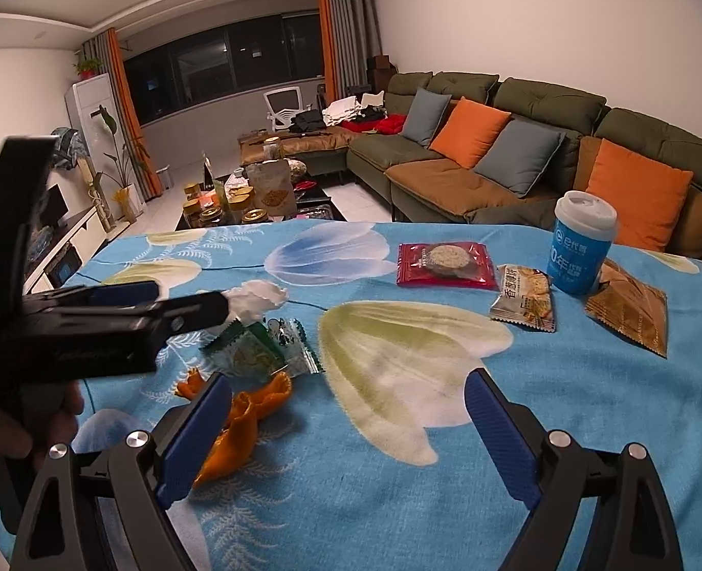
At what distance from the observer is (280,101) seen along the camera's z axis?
10.112 feet

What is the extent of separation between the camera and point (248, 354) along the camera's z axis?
17.0 cm

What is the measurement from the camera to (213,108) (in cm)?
358.2

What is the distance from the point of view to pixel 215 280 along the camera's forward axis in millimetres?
274

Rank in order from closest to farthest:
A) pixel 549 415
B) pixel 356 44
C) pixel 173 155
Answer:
pixel 549 415 → pixel 356 44 → pixel 173 155

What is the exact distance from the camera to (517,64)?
1.306 meters

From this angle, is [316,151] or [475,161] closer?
[475,161]

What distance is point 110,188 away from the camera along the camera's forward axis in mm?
2362

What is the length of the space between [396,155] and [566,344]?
1657 mm

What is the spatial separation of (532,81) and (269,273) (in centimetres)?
171.3

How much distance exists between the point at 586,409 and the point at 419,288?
14.8 centimetres

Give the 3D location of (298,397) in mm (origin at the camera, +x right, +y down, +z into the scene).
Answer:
(-30, 64, 170)

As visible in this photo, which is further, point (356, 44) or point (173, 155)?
point (173, 155)

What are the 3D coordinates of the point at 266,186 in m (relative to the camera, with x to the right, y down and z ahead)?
(-0.289, -0.342, 1.015)

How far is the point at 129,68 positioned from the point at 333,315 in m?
4.946

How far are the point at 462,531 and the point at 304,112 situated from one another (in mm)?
3179

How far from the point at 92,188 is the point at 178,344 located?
318.8 cm

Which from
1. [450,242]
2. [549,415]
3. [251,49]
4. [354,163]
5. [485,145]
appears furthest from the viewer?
[251,49]

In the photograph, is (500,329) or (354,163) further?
(354,163)

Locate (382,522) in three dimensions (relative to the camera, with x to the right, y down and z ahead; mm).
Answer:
(14, 104, 110)

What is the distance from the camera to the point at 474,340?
0.613 ft

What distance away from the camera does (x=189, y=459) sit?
73 mm

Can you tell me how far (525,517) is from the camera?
0.318 ft
